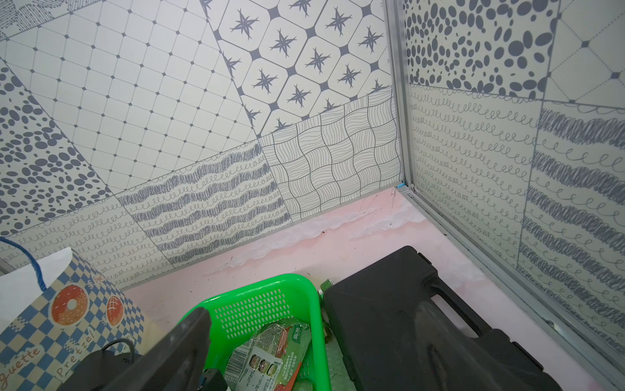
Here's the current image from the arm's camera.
Compute the lateral displacement of the black case at (422, 322) from the center of the fingertips. In mm, please. Answer: 45 to the right
The black case at (422, 322) — depth? In mm, please. Answer: 88
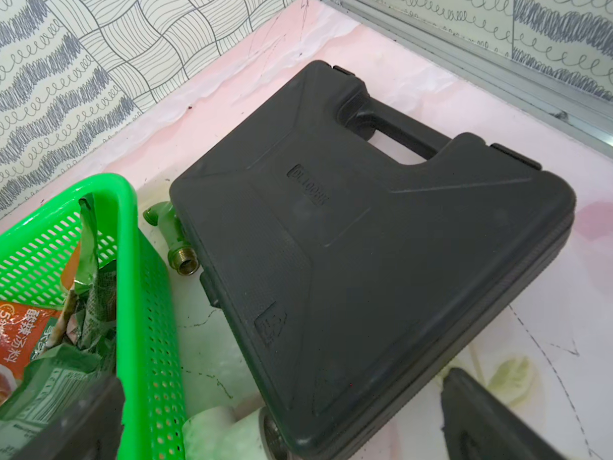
Compute the lateral displacement of the black case at (348, 239) from the center of the fingertips. In mm, please. Answer: 40 to the right
The black case at (348, 239) — depth? In mm, please. Answer: 199
